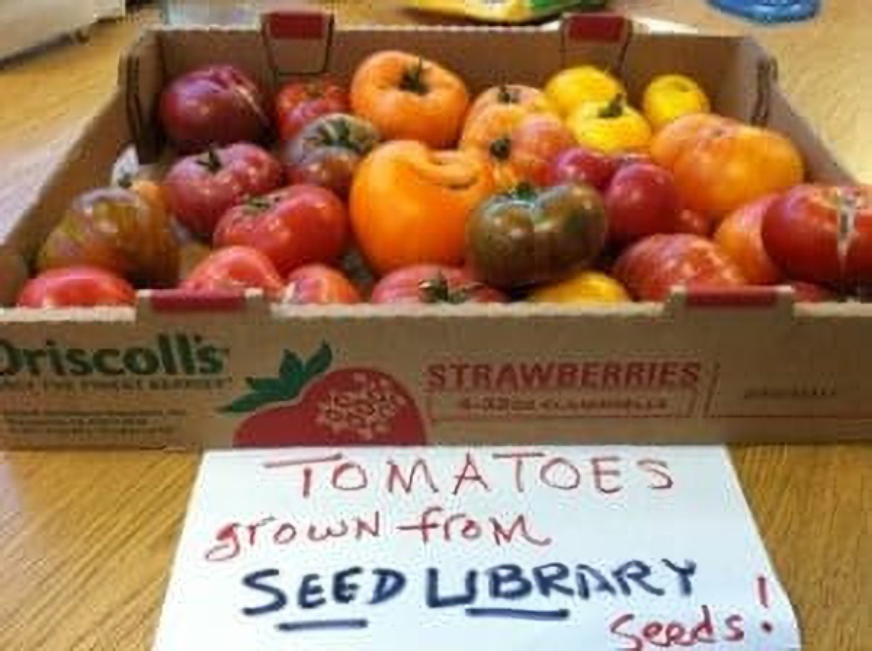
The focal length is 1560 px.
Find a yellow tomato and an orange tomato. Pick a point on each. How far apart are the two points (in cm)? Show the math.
Yellow tomato: at (583, 289), depth ≈ 86.9 cm
Orange tomato: at (416, 204), depth ≈ 93.3 cm
Gap across the image ≈ 10.7 cm
Depth gap = 93.3 - 86.9 = 6.4 cm
Straight-line distance = sqrt(gap across the image^2 + depth gap^2) = sqrt(10.7^2 + 6.4^2) = 12.5 cm
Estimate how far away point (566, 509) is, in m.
0.822
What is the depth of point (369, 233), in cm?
95.5
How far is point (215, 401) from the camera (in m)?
0.831
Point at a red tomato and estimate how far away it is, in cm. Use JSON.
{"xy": [433, 286], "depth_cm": 85.8}
